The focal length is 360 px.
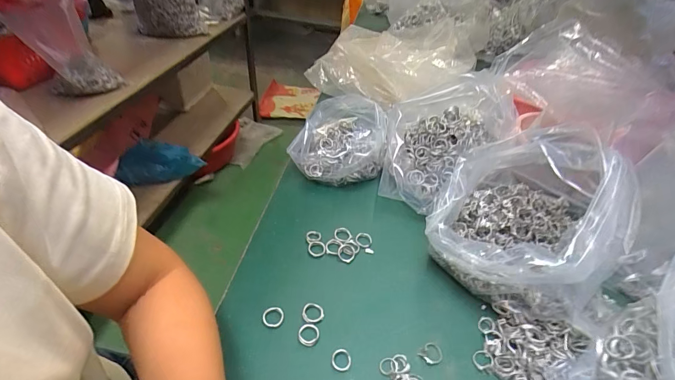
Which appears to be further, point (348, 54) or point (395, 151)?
point (348, 54)

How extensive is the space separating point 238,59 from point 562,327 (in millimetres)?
2332

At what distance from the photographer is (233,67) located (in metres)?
2.115

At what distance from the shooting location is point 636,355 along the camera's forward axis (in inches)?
11.87

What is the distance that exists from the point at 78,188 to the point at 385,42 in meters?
0.895

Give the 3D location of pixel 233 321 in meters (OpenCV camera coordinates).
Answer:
(-0.111, 0.140, 0.386)

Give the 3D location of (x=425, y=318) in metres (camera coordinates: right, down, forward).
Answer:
(0.101, 0.147, 0.412)

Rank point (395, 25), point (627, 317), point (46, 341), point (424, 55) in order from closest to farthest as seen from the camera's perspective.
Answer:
point (46, 341) → point (627, 317) → point (424, 55) → point (395, 25)

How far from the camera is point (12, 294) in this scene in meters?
0.190

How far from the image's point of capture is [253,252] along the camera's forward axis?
1.511ft

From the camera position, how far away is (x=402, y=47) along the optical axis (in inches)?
35.40

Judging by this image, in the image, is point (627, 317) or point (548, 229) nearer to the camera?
point (627, 317)

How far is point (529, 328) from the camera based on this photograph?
0.391 metres

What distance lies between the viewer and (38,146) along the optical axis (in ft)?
0.736

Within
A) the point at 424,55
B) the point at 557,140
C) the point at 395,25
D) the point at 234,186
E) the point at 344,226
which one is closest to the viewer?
the point at 557,140

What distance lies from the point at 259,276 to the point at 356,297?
0.118 m

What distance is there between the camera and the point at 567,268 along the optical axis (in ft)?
1.224

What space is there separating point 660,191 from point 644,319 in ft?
0.703

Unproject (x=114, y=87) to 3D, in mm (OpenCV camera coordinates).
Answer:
(-597, -273, 964)

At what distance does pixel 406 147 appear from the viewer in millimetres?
578

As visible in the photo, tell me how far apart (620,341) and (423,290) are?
190 mm

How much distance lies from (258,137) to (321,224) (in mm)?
1470

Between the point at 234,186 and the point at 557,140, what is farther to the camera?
the point at 234,186
